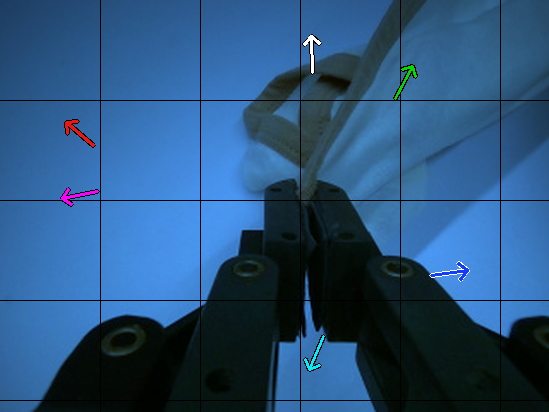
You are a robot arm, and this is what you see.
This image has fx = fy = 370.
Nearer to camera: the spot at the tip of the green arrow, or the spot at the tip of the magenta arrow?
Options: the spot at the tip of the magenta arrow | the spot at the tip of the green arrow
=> the spot at the tip of the green arrow
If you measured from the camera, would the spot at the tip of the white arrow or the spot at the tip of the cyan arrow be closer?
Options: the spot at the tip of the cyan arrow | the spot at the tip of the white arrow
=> the spot at the tip of the cyan arrow
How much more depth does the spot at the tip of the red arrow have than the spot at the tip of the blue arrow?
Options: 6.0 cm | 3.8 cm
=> 6.0 cm
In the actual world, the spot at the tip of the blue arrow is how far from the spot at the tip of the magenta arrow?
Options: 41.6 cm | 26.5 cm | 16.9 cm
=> 16.9 cm
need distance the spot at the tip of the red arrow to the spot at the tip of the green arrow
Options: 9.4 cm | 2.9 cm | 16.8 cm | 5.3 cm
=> 16.8 cm
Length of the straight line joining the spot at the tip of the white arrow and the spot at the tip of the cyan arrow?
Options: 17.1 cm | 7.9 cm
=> 17.1 cm
